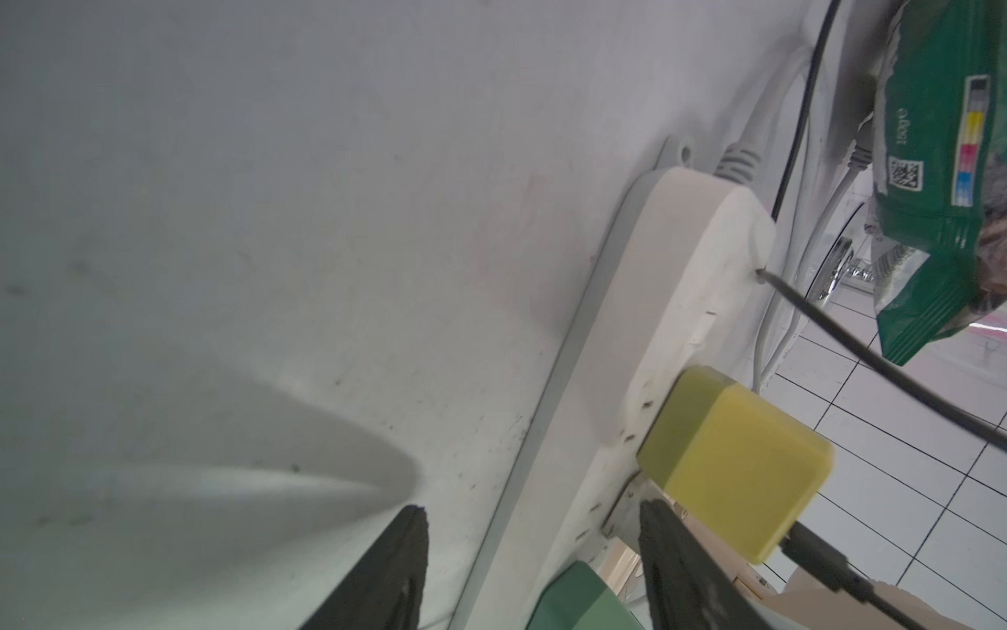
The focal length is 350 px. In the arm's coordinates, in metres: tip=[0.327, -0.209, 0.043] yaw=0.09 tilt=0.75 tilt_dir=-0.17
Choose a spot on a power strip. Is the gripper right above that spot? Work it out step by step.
Power strip: at (681, 261)
Spot straight below the gripper: (464, 454)
Error right in the image ≈ 0.058 m
Error up in the image ≈ 0.051 m
Image right, in the arm's axes = (cos(yaw), sin(yaw)) = (cos(0.09), sin(0.09)) = (0.996, 0.090)
Image up, in the arm's axes = (-sin(yaw), cos(yaw)) = (-0.090, 0.996)
Move = error right × image right + error up × image up = 0.058 × (0.996, 0.090) + 0.051 × (-0.090, 0.996) = (0.053, 0.056) m
Goal = tip + move = (0.327, -0.209) + (0.053, 0.056) = (0.380, -0.153) m
Length of the move = √(0.053² + 0.056²) = 0.077 m
Lined up (within 0.02 m)? 0.077 ≥ 0.02, so no
